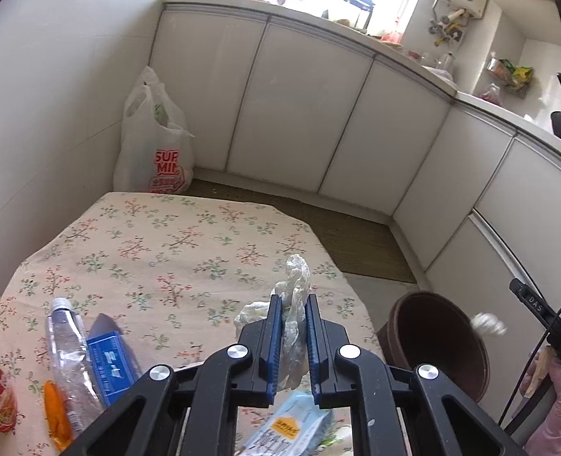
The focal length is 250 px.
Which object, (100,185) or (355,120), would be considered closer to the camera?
(100,185)

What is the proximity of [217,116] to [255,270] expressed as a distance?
71.3 cm

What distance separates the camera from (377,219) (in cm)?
121.2

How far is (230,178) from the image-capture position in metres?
1.07

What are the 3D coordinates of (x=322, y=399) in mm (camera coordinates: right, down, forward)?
(11, 47, 58)

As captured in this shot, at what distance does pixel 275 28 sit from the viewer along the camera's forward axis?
0.69 m

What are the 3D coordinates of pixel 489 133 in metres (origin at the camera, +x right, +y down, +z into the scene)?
(0.730, -0.354, 0.620)

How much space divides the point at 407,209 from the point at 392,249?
0.20 m

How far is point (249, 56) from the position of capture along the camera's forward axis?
0.75 m

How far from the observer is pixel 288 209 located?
1.09 metres

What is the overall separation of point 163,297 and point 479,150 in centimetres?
101.8

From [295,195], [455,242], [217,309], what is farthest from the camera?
[295,195]

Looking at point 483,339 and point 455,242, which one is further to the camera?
point 455,242

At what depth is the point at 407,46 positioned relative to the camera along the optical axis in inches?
42.43

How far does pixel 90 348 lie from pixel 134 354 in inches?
2.80

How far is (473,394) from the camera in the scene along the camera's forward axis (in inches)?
11.03

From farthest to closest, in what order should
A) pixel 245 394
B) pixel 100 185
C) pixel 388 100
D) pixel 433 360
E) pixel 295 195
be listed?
pixel 295 195 → pixel 388 100 → pixel 100 185 → pixel 433 360 → pixel 245 394

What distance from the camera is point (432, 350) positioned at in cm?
46.9

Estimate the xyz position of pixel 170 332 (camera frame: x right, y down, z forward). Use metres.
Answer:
(-0.143, 0.132, 0.284)

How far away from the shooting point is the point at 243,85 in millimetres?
814

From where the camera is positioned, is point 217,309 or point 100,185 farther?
point 100,185

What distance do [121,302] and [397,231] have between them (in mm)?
1181

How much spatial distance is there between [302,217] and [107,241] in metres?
0.82
